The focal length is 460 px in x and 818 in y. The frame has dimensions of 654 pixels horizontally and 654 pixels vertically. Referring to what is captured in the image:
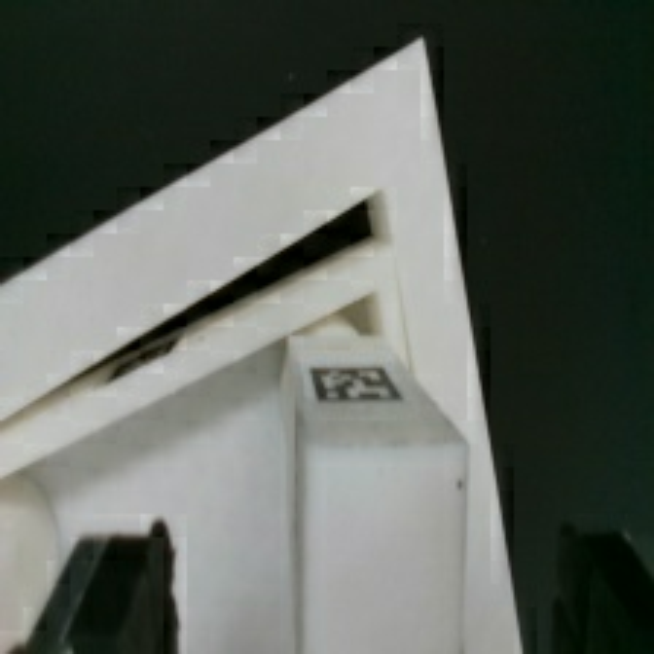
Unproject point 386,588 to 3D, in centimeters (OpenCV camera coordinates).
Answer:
(1.0, 2.8, 8.7)

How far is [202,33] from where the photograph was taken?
15.8cm

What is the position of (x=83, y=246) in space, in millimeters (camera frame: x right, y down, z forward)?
(-71, -12, 133)

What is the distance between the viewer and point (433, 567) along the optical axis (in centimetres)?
8.8

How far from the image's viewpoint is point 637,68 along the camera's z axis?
0.18 meters

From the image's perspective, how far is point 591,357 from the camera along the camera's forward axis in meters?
0.19

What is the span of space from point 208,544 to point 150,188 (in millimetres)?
76

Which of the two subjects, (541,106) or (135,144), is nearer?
(135,144)

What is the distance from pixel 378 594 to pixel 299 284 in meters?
0.07

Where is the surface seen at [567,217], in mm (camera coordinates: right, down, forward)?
(94, -23, 184)

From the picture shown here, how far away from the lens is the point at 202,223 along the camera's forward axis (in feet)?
0.45

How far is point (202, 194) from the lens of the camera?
0.14 m

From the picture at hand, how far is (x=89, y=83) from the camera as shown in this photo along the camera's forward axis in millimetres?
155

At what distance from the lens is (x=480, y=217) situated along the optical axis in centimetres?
17.9

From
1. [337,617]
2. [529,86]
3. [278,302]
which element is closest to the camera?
[337,617]

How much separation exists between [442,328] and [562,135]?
0.07 m

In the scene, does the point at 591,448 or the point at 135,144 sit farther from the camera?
the point at 591,448

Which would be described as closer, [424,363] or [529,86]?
[424,363]

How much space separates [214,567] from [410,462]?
110 millimetres

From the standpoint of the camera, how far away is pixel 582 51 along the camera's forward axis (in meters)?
0.18

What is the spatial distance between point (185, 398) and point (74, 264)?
0.153 feet

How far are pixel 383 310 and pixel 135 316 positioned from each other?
0.07 m

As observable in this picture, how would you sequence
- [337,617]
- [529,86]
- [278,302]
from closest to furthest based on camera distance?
[337,617], [278,302], [529,86]
